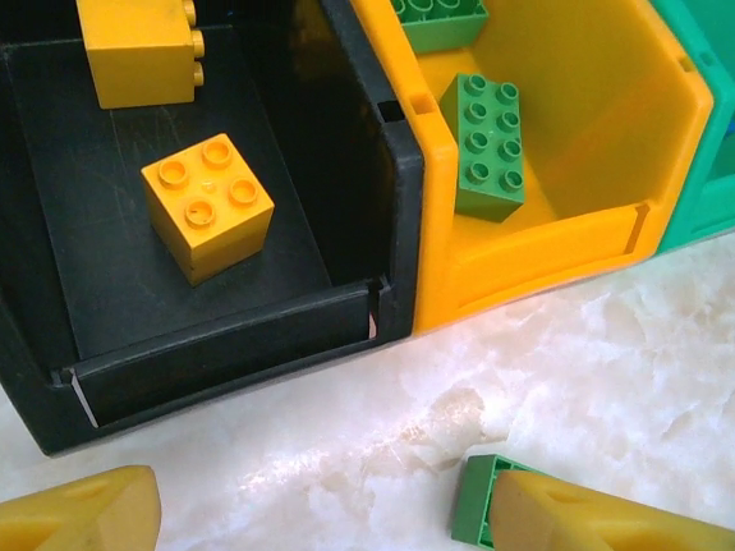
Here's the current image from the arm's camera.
1. Should the jaws be shifted right to match up with the yellow-orange lego located at x=208, y=205? (Y/N)
N
2. Follow the gripper's pointing line: does it get within 2 inches of the green lego located at x=478, y=108? (Y/N)
N
3. Left/right offset of the orange bin located at x=615, y=99 with respect to the end effector? Answer in a sentence.
In the left-right direction, the orange bin located at x=615, y=99 is displaced from the claw by 5 inches right.
4. Horizontal alignment with the black plastic bin located at x=97, y=339 requires moving which way, left or right? Answer in a sentence.
The lateral correction needed for the black plastic bin located at x=97, y=339 is to the left.
5. how far till the fingertips are even with the green lego located at x=478, y=108
Answer in a sentence.
Depth-wise, along the approach, the green lego located at x=478, y=108 lies in front of the fingers by 7 inches.
